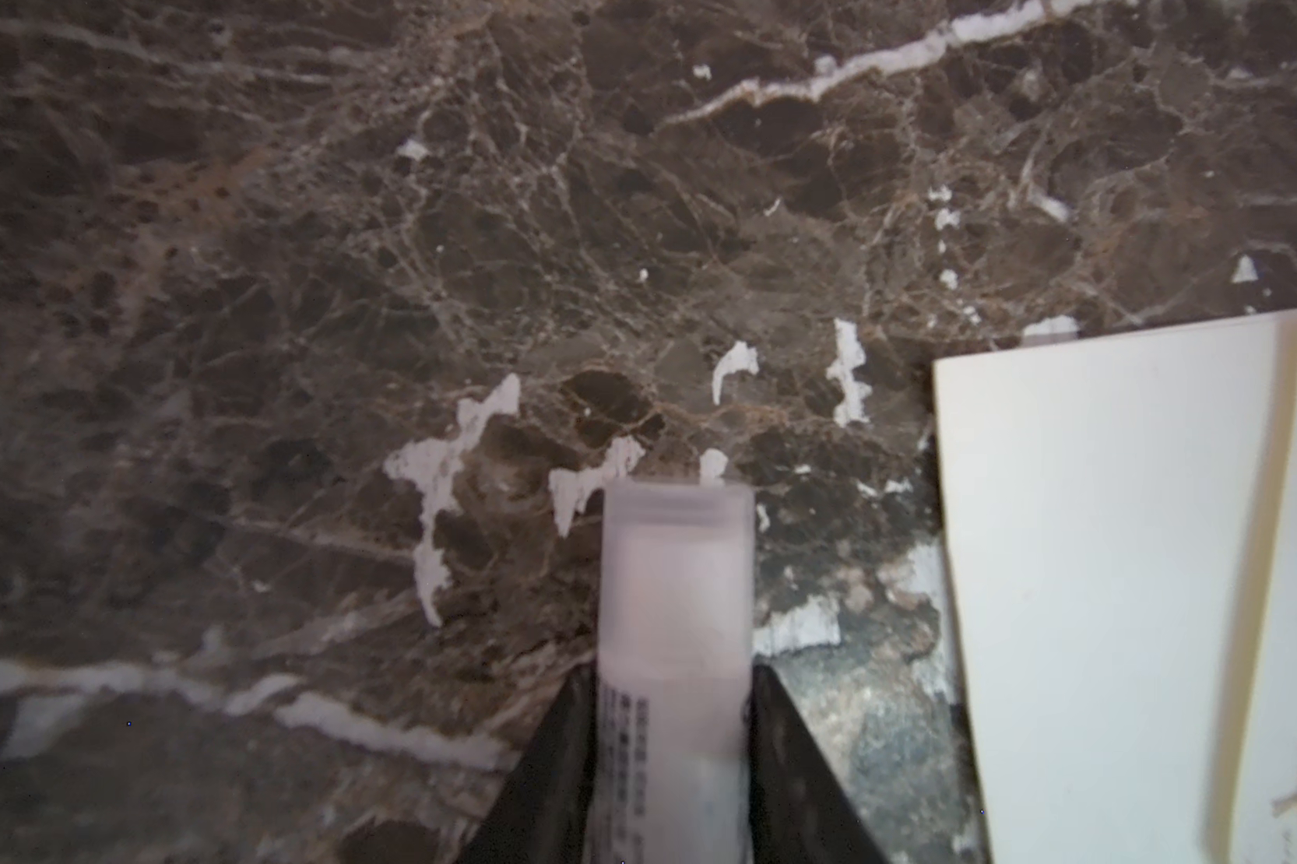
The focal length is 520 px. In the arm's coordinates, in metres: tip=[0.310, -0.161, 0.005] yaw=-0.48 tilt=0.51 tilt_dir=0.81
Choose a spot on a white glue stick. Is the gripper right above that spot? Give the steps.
White glue stick: at (669, 813)
Spot straight below the gripper: (664, 698)
Offset right in the picture ≈ -0.002 m
Offset up in the picture ≈ -0.007 m
Picture right, in the arm's axes = (cos(yaw), sin(yaw)) = (cos(-0.48), sin(-0.48)) = (0.887, -0.462)
Picture up, in the arm's axes = (-sin(yaw), cos(yaw)) = (0.462, 0.887)
Move = offset right × picture right + offset up × picture up = -0.002 × (0.887, -0.462) + (-0.007) × (0.462, 0.887) = (-0.005, -0.005) m
Goal = tip + move = (0.310, -0.161) + (-0.005, -0.005) = (0.305, -0.166) m
Distance to move = √((-0.005)² + (-0.005)²) = 0.007 m
Lined up (within 0.02 m)? 0.007 < 0.02, so yes
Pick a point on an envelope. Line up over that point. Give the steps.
Envelope: at (1173, 686)
Spot straight below the gripper: (664, 698)
Offset right in the picture ≈ 0.116 m
Offset up in the picture ≈ -0.011 m (as if seen from straight overhead; perspective puts the point's pixel above the landing spot)
Picture right, in the arm's axes = (cos(yaw), sin(yaw)) = (cos(-0.48), sin(-0.48)) = (0.887, -0.462)
Picture up, in the arm's axes = (-sin(yaw), cos(yaw)) = (0.462, 0.887)
Move = offset right × picture right + offset up × picture up = 0.116 × (0.887, -0.462) + (-0.011) × (0.462, 0.887) = (0.098, -0.063) m
Goal = tip + move = (0.310, -0.161) + (0.098, -0.063) = (0.408, -0.224) m
Distance to move = √(0.098² + (-0.063)²) = 0.117 m
Already lined up (within 0.02 m)? 0.117 ≥ 0.02, so no
